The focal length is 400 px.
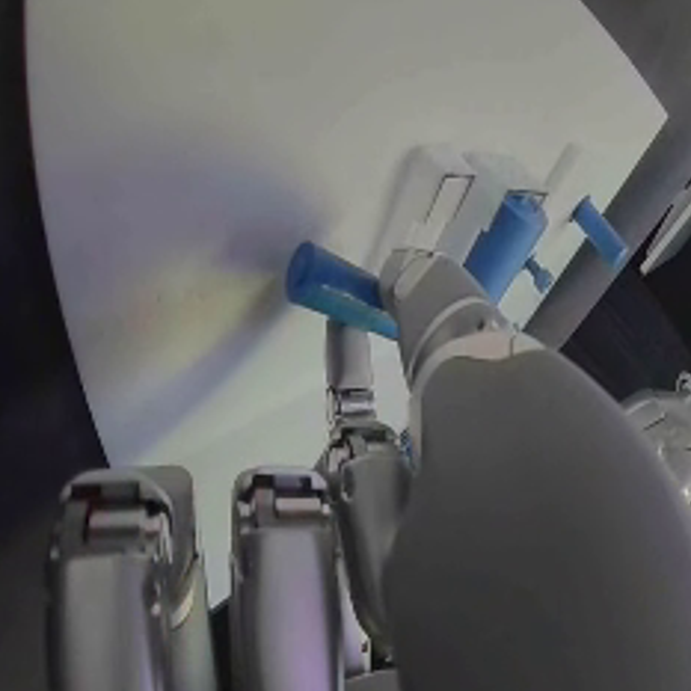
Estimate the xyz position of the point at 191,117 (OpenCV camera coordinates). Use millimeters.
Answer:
(-35, -40, 83)

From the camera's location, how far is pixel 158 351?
11.8cm

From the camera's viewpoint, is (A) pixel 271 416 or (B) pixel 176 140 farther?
(A) pixel 271 416

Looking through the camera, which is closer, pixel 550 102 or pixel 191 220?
pixel 191 220

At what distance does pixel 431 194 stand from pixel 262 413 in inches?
4.09

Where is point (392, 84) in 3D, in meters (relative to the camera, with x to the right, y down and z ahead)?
(0.011, -0.060, 0.108)

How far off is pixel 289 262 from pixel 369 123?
4.3 cm

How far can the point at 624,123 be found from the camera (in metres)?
0.206

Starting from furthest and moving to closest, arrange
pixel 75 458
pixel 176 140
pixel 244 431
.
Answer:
pixel 244 431 > pixel 75 458 > pixel 176 140

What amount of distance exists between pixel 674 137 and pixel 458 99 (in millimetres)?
347

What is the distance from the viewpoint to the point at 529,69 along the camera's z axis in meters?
0.132

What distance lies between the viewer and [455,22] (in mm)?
103

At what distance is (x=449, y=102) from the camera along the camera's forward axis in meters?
0.124

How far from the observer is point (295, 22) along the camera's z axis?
82 millimetres

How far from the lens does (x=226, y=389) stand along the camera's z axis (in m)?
0.153

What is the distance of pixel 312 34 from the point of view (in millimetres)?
86

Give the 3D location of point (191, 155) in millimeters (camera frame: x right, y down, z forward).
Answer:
(-36, -35, 89)

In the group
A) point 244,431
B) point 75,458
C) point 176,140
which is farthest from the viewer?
point 244,431

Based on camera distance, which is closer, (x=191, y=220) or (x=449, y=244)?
(x=191, y=220)

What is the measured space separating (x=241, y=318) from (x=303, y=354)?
4.3cm

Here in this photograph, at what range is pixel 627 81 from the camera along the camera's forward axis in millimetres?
175

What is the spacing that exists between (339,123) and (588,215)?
19.8cm
